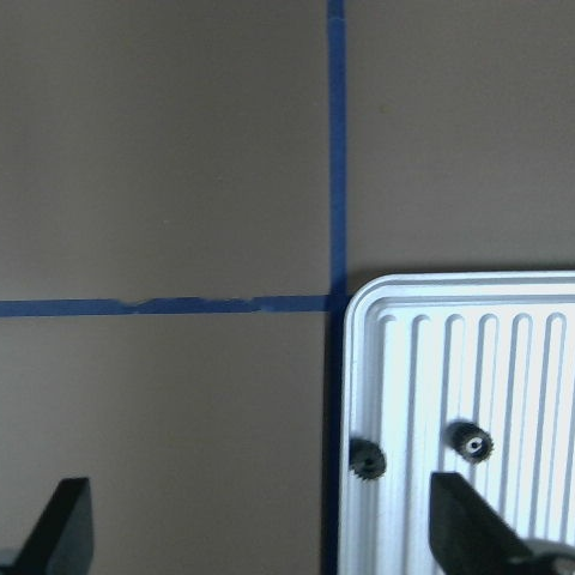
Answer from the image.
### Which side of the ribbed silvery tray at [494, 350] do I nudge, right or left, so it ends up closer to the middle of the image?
Right.

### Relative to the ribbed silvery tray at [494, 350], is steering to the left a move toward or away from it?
Away from.

